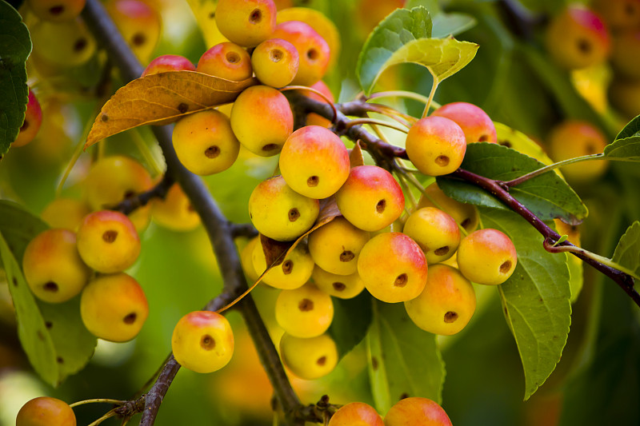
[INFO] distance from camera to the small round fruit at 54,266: 301 mm
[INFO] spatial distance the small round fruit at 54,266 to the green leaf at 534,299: 153 mm
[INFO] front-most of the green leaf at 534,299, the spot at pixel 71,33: the green leaf at 534,299
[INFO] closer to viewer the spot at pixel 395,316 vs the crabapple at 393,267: the crabapple at 393,267
